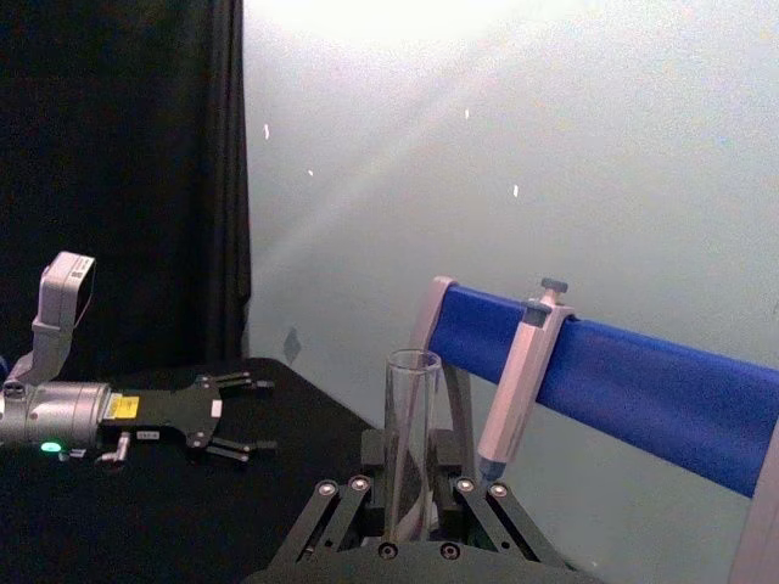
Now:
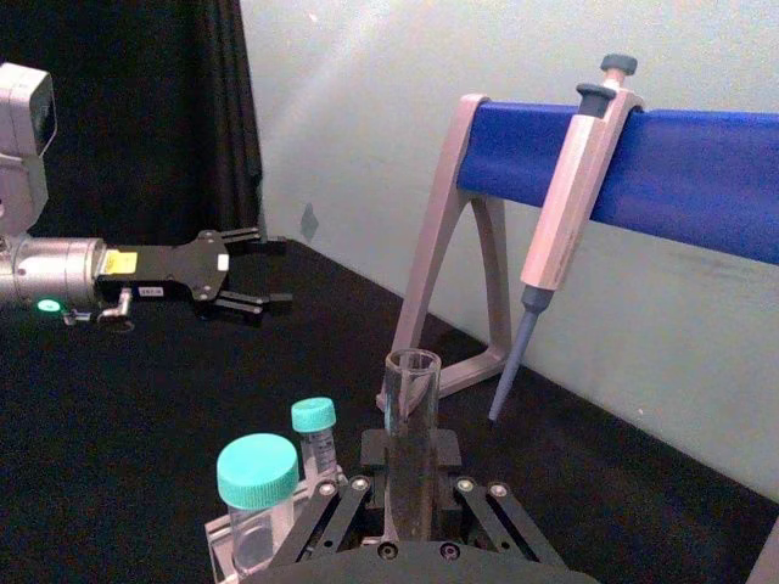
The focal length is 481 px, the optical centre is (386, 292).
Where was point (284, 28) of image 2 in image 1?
[284, 177]
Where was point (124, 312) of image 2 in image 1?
[122, 456]
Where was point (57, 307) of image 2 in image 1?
[58, 448]
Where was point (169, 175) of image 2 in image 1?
[163, 294]
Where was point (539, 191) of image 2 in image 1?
[496, 370]
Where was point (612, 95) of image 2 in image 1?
[549, 310]
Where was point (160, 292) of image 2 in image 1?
[156, 436]
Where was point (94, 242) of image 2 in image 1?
[102, 387]
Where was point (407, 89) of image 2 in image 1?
[389, 246]
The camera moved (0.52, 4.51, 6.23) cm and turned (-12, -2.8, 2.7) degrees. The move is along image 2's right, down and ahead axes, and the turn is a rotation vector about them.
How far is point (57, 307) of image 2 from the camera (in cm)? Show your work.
In image 1: (58, 448)
Lens distortion: small
Without the rotation = (58, 448) rotated by (12, 2.8, -2.7) degrees = (110, 353)
Shift in x = 110 - 57 = 53 px
Pixels from centre = 110 - 386 = -276 px
Depth = (focal length * move right - pixels from centre * move ahead) / shift = (481 * 0.52 - (-276) * 6.23) / 53 = (250.12 - (-1719.48)) / 53 = 1969.6 / 53 = 37.2 cm
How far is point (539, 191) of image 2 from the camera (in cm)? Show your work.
In image 1: (496, 370)
Lens distortion: small
Without the rotation = (496, 370) rotated by (12, 2.8, -2.7) degrees = (521, 263)
Shift in y = 263 - 191 = 72 px
Pixels from centre = 263 - 292 = -29 px
Depth = (focal length * move down - pixels from centre * move ahead) / shift = (481 * 4.51 - (-29) * 6.23) / 72 = (2169.31 - (-180.67)) / 72 = 2349.98 / 72 = 32.6 cm
